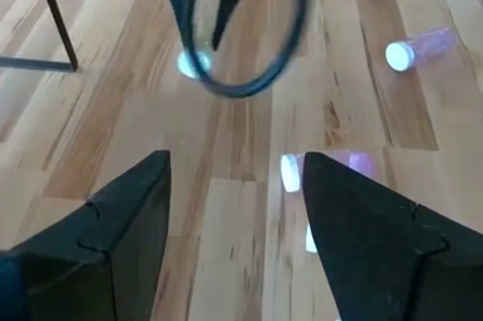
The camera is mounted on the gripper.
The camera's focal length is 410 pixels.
> Is the pink bottle at (x=411, y=52) still farther away than 20 inches along the line the tool tip is pointing? (yes/no)
no
> How far should I advance the hand so its fingertips are level with the white cap at (x=290, y=172)? Reply in plain English.
In the gripper's forward direction, the gap from the tips to the white cap at (x=290, y=172) measures 6 inches.
> What planar nudge makes the fingers point straight at the white cap at (x=290, y=172)? Reply in plain English.
Lining the jaws up with the white cap at (x=290, y=172) requires a translation of 2 inches right and 4 inches down.
> Identify whether the pink bottle at (x=411, y=52) is left or right of the gripper in the image. Reply in plain English.
In this image, the pink bottle at (x=411, y=52) sits on the gripper's right.
